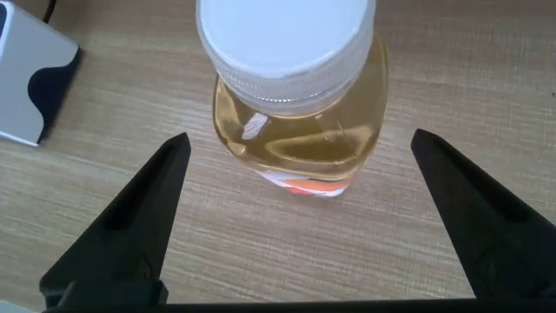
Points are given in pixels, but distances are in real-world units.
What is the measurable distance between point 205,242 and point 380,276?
133 millimetres

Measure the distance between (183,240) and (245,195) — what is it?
0.06 m

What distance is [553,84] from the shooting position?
20.5cm

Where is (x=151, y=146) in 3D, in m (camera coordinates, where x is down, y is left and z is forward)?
(-0.007, 0.110, 0.250)

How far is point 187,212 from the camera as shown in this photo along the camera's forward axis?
231 mm

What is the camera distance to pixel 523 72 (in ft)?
0.69

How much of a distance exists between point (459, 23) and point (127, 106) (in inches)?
11.57

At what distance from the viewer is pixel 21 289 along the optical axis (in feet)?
0.78

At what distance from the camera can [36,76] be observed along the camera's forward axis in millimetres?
255

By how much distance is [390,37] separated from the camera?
0.769 ft

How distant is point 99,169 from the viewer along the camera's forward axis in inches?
9.96

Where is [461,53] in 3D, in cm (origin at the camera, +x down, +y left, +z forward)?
(-7.9, -14.5, 22.1)

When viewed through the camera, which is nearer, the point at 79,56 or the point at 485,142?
the point at 485,142

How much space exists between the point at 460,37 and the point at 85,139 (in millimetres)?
334

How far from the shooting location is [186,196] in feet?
0.77

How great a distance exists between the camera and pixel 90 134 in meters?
0.26

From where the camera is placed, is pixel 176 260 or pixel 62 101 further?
pixel 62 101

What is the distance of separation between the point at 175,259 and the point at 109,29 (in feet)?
0.78

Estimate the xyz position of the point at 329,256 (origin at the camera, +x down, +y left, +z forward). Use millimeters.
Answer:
(75, -39, 207)

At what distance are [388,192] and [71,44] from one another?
0.32 meters

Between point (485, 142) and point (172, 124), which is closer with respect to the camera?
point (485, 142)
